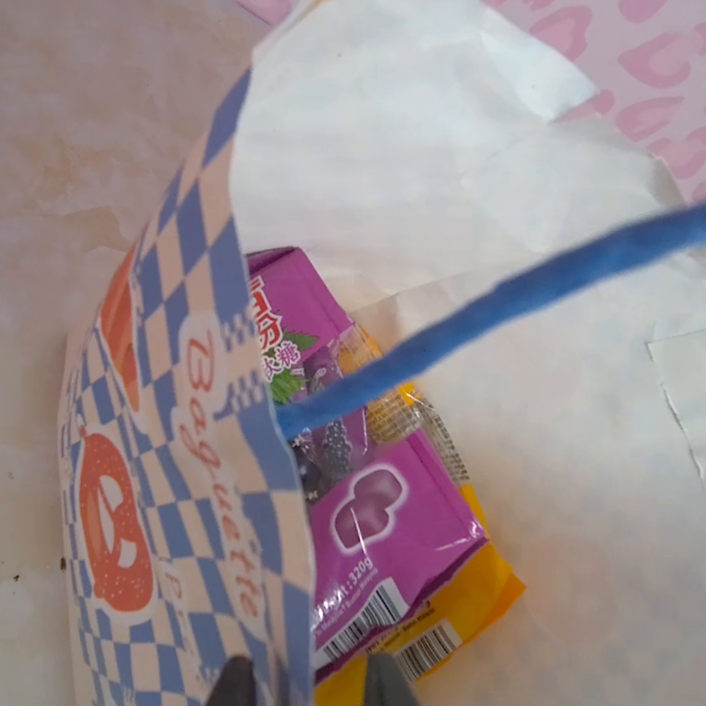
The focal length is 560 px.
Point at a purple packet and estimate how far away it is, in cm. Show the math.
Location: (397, 530)
Edges: (326, 494), (412, 611)
Apparent size = √((412 − 326)² + (611 − 494)²) = 145 px
Real size ≈ 5.7 cm
Depth = focal length × real size / apparent size = 560 × 5.7 / 145 = 22.0 cm
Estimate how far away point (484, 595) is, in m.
0.279
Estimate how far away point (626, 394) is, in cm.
26.2
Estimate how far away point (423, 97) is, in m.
0.148
